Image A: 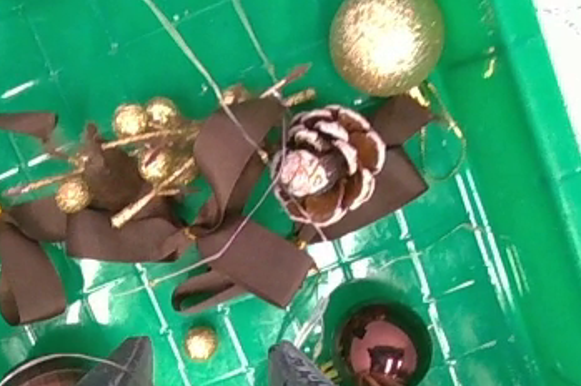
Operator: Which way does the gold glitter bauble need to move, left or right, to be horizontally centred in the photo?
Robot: Left
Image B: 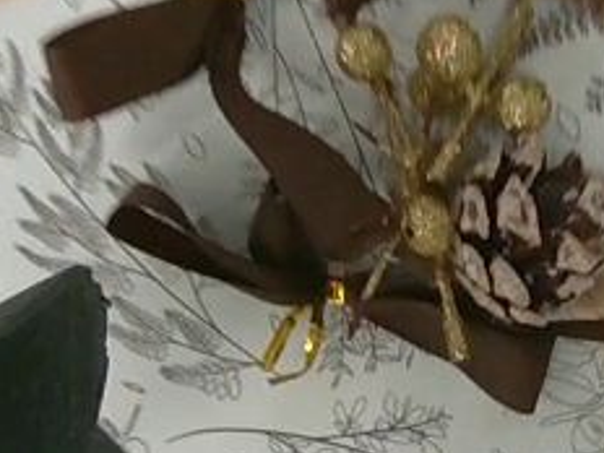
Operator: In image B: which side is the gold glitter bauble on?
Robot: Right
